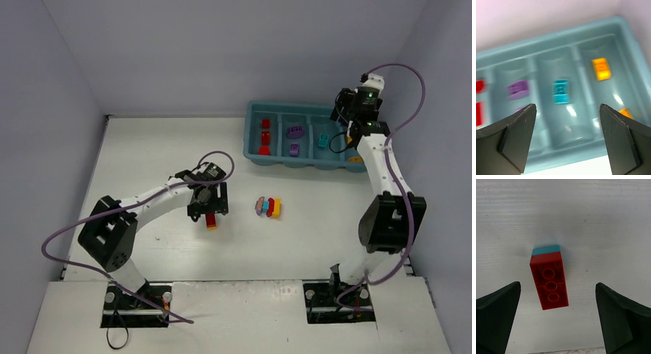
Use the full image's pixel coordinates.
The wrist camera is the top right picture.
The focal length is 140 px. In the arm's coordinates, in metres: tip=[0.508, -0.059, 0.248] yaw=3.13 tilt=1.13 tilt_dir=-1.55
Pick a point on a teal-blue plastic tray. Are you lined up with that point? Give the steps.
Teal-blue plastic tray: at (561, 36)
Spot straight below the gripper: (576, 119)
Error right in the image ≈ -0.030 m
Error up in the image ≈ 0.200 m
Image right, in the arm's axes = (cos(yaw), sin(yaw)) = (cos(3.13), sin(3.13)) = (-1.000, 0.012)
Image up, in the arm's axes = (-sin(yaw), cos(yaw)) = (-0.012, -1.000)
Move = error right × image right + error up × image up = -0.030 × (-1.000, 0.012) + 0.200 × (-0.012, -1.000) = (0.028, -0.200) m
Goal = tip + move = (0.508, -0.059) + (0.028, -0.200) = (0.536, -0.259) m
Length of the move = √(0.028² + (-0.200)²) = 0.202 m
Lined up (within 0.02 m)? 0.202 ≥ 0.02, so no
